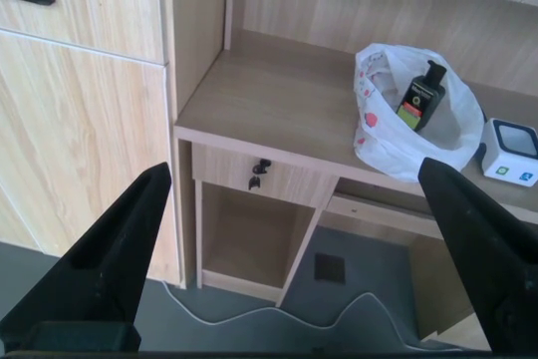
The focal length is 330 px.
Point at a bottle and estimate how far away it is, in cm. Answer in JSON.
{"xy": [425, 91], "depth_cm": 56.9}
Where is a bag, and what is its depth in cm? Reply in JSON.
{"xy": [393, 149], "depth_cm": 49.5}
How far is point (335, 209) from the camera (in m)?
0.621
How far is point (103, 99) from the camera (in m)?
0.506
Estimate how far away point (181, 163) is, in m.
0.597
